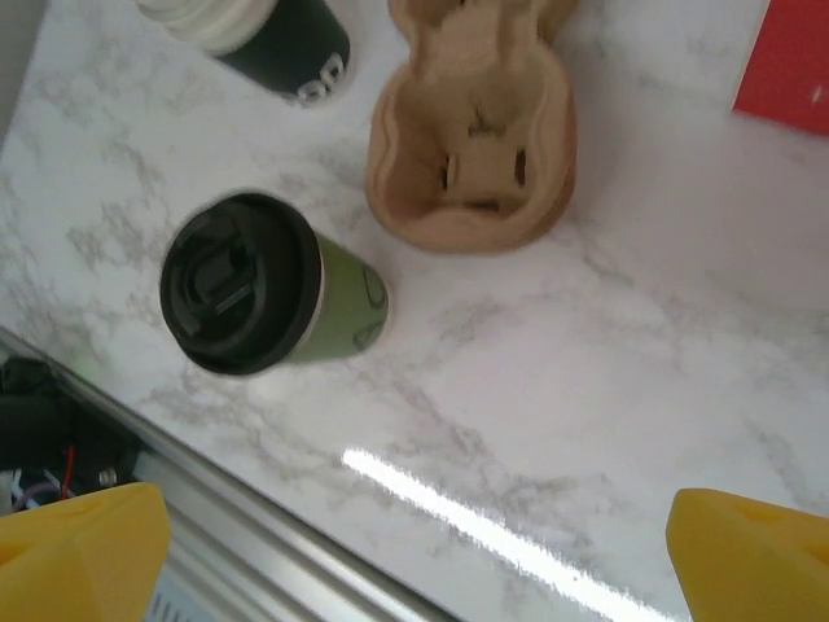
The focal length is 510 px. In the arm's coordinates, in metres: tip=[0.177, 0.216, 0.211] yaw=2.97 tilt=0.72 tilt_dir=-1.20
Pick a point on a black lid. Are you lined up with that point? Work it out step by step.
Black lid: pixel (240, 272)
Spot straight below the gripper: (574, 439)
Error right in the picture ≈ -0.117 m
Error up in the picture ≈ 0.074 m
Picture right, in the arm's axes = (cos(yaw), sin(yaw)) = (cos(2.97), sin(2.97)) = (-0.985, 0.171)
Picture up, in the arm's axes = (-sin(yaw), cos(yaw)) = (-0.171, -0.985)
Move = error right × picture right + error up × picture up = -0.117 × (-0.985, 0.171) + 0.074 × (-0.171, -0.985) = (0.103, -0.093) m
Target = tip + move = (0.177, 0.216) + (0.103, -0.093) = (0.280, 0.123) m
Distance to move = √(0.103² + (-0.093)²) = 0.139 m
Lined up (within 0.02 m)? 0.139 ≥ 0.02, so no
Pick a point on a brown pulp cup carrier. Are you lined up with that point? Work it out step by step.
Brown pulp cup carrier: pixel (470, 174)
Spot straight below the gripper: (574, 439)
Error right in the picture ≈ -0.046 m
Error up in the picture ≈ 0.147 m
Picture right, in the arm's axes = (cos(yaw), sin(yaw)) = (cos(2.97), sin(2.97)) = (-0.985, 0.171)
Picture up, in the arm's axes = (-sin(yaw), cos(yaw)) = (-0.171, -0.985)
Move = error right × picture right + error up × picture up = -0.046 × (-0.985, 0.171) + 0.147 × (-0.171, -0.985) = (0.020, -0.153) m
Target = tip + move = (0.177, 0.216) + (0.020, -0.153) = (0.197, 0.063) m
Distance to move = √(0.020² + (-0.153)²) = 0.154 m
Lined up (within 0.02 m)? 0.154 ≥ 0.02, so no
